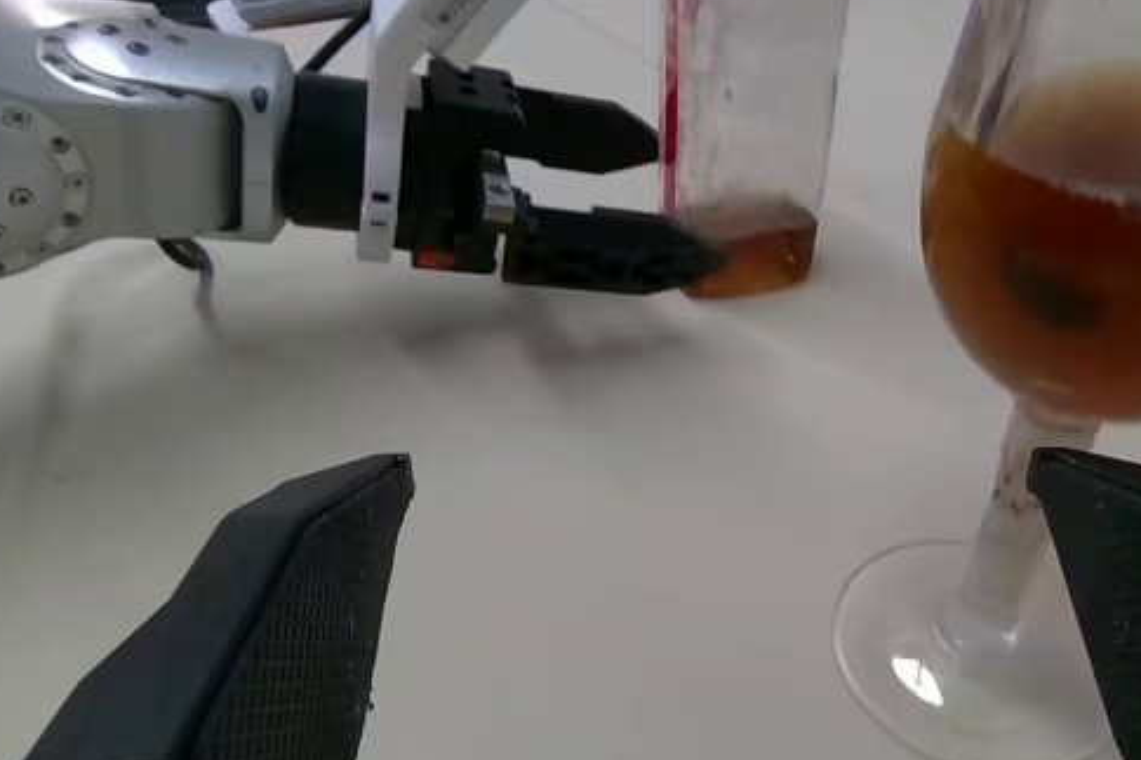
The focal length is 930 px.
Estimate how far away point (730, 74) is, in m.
0.321
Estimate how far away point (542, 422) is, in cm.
30.0
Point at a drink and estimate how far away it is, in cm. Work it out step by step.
Location: (765, 236)
Opposite edges: (747, 197), (754, 291)
Apparent size = sqrt((754 - 747)^2 + (291 - 197)^2) = 94 px
Real size ≈ 3.7 cm
Depth = focal length * real size / apparent size = 930 * 3.7 / 94 = 36.6 cm
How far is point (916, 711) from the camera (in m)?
0.218
